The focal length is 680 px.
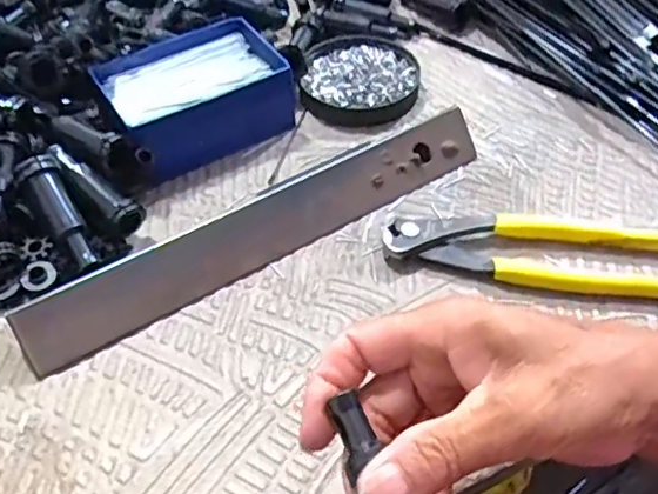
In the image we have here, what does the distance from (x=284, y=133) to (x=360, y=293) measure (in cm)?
14.6

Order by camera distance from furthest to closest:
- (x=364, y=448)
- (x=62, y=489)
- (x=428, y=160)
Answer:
(x=428, y=160), (x=62, y=489), (x=364, y=448)

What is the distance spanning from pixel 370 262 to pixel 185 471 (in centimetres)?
14.8

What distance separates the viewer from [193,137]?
1.446 feet

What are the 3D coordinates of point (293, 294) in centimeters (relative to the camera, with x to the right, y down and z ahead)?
(-2.0, 2.6, 37.0)

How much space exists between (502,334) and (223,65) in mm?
317

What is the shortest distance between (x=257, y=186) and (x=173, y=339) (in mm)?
119

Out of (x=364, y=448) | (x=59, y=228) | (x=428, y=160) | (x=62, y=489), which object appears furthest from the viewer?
(x=428, y=160)

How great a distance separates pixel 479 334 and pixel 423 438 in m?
0.039

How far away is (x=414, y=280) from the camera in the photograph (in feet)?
1.225

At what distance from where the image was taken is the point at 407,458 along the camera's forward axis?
21.5 cm

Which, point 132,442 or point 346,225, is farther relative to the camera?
point 346,225

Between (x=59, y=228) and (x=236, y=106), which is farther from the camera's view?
(x=236, y=106)

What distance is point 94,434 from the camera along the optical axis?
0.323m

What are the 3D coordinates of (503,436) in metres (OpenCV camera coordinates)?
(0.054, 0.059, 0.209)

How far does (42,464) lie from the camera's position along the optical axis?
1.034ft

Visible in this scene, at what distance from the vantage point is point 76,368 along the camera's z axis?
0.347 metres

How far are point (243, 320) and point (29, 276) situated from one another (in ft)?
0.394

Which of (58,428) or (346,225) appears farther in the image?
(346,225)

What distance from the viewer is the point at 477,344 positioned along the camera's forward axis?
227mm

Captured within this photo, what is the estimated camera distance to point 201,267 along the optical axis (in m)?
0.373

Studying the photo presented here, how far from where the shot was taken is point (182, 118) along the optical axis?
0.437 metres

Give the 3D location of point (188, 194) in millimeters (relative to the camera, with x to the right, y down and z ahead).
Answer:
(-88, -33, 427)
